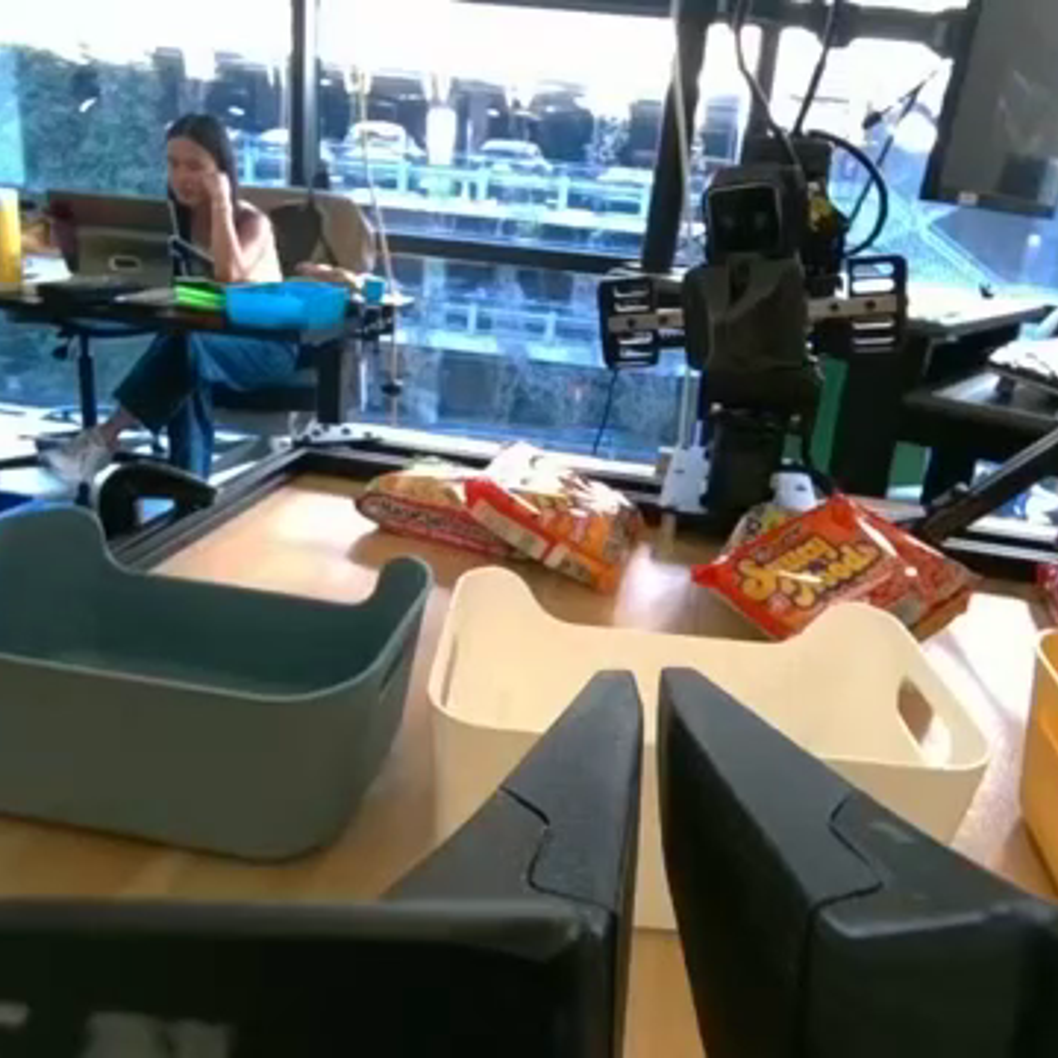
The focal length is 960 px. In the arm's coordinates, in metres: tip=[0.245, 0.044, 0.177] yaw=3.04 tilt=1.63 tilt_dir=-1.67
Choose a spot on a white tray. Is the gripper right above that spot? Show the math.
White tray: pixel (821, 680)
Going straight down, the gripper lands: below the picture
Offset right in the picture ≈ 0.129 m
Offset up in the picture ≈ 0.300 m
Picture right, in the arm's axes = (cos(yaw), sin(yaw)) = (cos(3.04), sin(3.04)) = (-0.995, 0.101)
Picture up, in the arm's axes = (-sin(yaw), cos(yaw)) = (-0.101, -0.995)
Move = offset right × picture right + offset up × picture up = 0.129 × (-0.995, 0.101) + 0.300 × (-0.101, -0.995) = (-0.159, -0.285) m
New position = tip + move = (0.245, 0.044) + (-0.159, -0.285) = (0.086, -0.241) m
Distance to move = √((-0.159)² + (-0.285)²) = 0.326 m
Lined up (within 0.02 m)? 0.326 ≥ 0.02, so no
